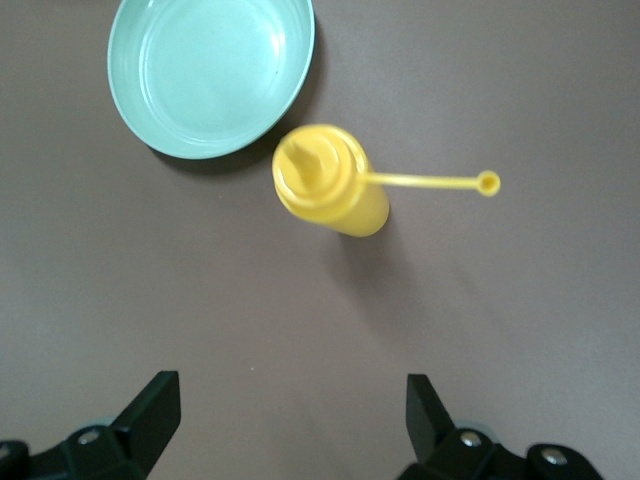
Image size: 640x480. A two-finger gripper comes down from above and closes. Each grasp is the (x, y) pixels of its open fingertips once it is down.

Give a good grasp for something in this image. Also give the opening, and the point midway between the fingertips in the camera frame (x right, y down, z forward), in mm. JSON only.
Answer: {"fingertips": [[285, 231], [372, 131]], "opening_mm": 68, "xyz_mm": [3, -31, 201]}

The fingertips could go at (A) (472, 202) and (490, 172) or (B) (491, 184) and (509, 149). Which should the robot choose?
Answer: A

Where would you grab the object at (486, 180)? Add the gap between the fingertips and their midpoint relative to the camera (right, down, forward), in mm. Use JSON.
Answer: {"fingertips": [[471, 159], [493, 219]], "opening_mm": 49, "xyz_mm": [121, -40, 292]}

